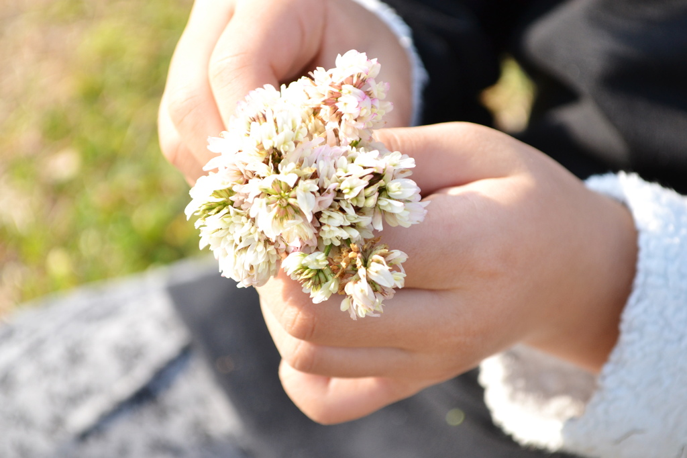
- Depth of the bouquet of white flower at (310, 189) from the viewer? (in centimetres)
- 20.0 cm
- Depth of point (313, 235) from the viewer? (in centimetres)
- 20.7 cm
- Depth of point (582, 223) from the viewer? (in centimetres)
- 26.9 cm
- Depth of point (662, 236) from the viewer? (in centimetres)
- 27.0 cm
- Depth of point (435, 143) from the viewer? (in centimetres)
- 25.1 cm
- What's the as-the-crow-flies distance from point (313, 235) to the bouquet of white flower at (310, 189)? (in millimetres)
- 14 mm
